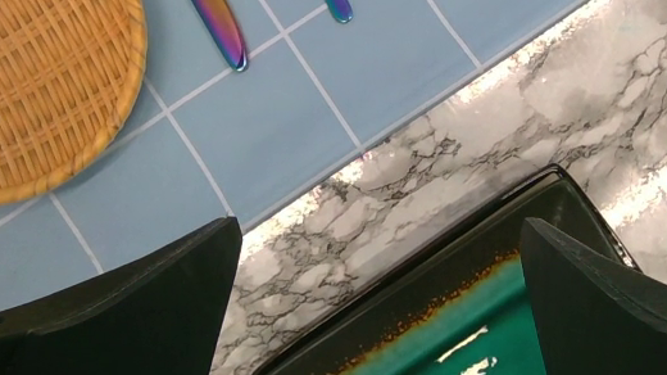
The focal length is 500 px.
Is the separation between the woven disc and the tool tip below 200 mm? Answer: No
